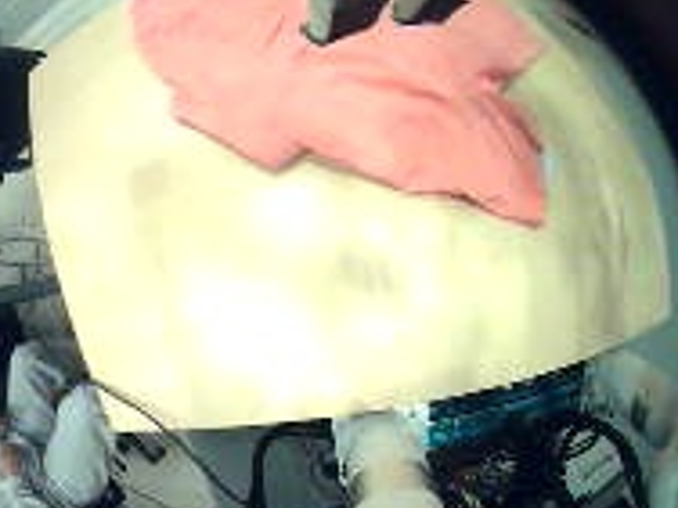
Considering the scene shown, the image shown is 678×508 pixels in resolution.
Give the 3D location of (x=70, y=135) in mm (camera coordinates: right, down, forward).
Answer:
(-377, -236, 290)

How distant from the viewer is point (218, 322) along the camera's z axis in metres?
0.294

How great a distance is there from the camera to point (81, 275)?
0.921 ft

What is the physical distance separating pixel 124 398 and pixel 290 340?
280 millimetres

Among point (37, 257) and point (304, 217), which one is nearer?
point (304, 217)

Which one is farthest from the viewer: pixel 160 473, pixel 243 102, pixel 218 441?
pixel 160 473

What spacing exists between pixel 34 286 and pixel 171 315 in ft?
3.493

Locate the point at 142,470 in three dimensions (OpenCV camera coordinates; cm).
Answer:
(-108.7, 124.6, 92.9)

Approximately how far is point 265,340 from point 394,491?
0.211 meters

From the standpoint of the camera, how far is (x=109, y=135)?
29.5 cm

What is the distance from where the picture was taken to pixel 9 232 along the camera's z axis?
0.969 metres

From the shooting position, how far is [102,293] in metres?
0.283

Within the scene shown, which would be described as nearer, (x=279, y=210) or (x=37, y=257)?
(x=279, y=210)

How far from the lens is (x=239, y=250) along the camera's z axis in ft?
0.983

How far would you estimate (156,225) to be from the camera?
0.294 m

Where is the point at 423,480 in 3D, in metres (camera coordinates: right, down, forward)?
(0.102, 0.200, 0.207)

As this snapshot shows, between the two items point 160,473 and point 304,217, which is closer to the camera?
point 304,217

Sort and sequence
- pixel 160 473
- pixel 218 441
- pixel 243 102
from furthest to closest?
pixel 160 473
pixel 218 441
pixel 243 102

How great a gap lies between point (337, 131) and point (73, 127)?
1.285ft

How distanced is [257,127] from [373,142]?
0.385ft

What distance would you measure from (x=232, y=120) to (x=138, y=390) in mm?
387

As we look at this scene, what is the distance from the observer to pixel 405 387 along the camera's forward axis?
0.309 m

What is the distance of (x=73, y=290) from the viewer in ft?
0.915
